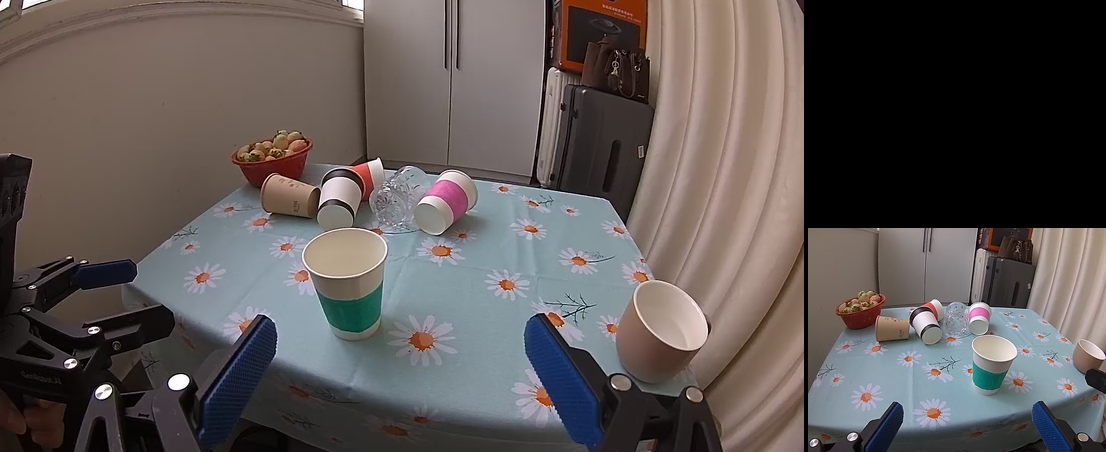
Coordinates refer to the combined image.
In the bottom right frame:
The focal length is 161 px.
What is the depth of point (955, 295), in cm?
170.6
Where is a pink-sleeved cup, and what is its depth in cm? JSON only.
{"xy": [980, 318], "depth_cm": 43.6}
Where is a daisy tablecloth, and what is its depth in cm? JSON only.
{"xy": [890, 382], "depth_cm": 28.7}
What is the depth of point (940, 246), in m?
1.317
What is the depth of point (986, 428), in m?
0.262
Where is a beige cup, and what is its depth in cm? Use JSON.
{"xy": [1088, 358], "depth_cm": 33.8}
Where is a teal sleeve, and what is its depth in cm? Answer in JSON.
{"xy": [989, 378], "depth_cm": 26.2}
